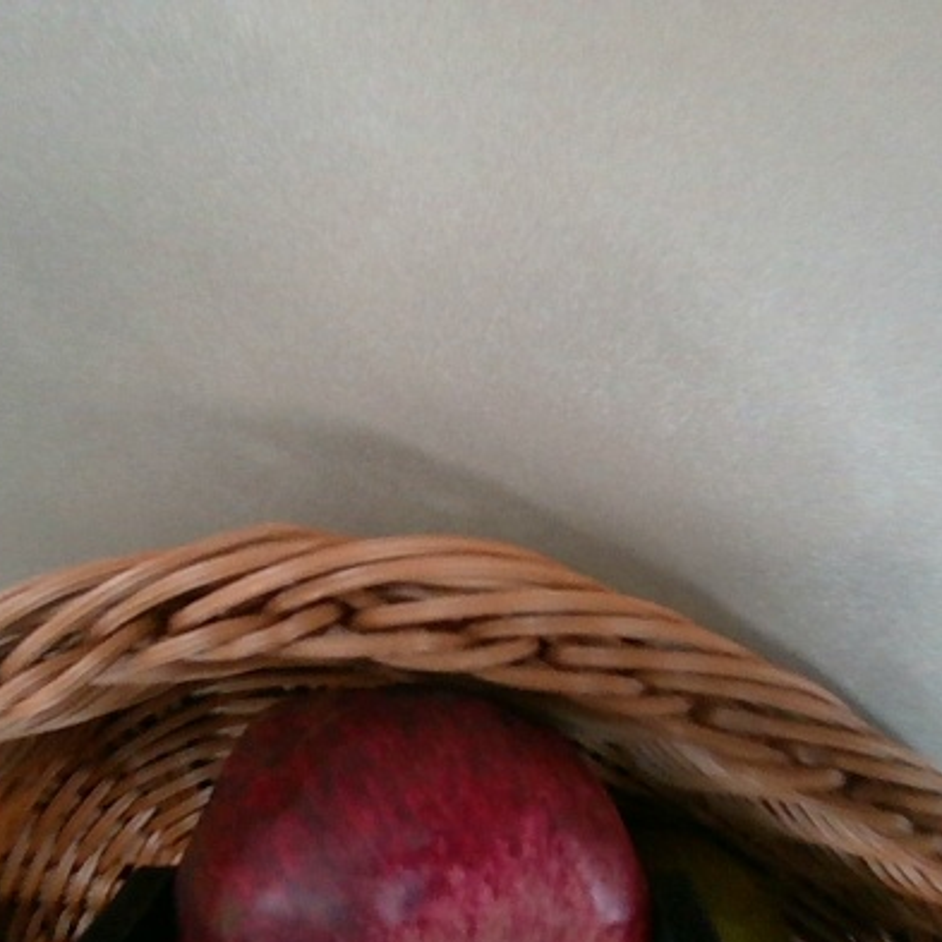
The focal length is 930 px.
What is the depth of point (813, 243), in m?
0.178
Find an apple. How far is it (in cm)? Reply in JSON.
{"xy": [413, 924], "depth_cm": 11.9}
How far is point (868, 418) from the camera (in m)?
0.189
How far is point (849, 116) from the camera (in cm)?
17.1
